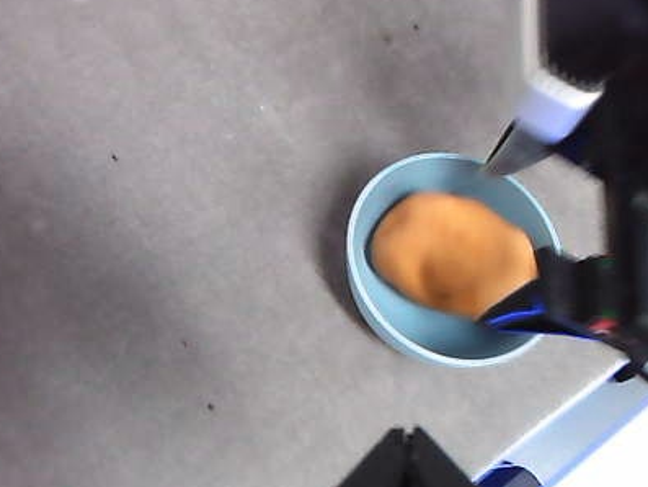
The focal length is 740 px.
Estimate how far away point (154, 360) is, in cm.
37.8
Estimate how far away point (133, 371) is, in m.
0.373
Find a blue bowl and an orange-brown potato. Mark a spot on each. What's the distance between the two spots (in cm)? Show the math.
Blue bowl: at (434, 335), depth ≈ 41.6 cm
Orange-brown potato: at (446, 249), depth ≈ 39.5 cm
Offset across the image ≈ 4.7 cm
Depth offset = 41.6 - 39.5 = 2.1 cm
Total distance = √(offset across the image² + depth offset²) = √(4.7² + 2.1²) = 5.1 cm
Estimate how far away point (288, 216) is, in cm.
42.3
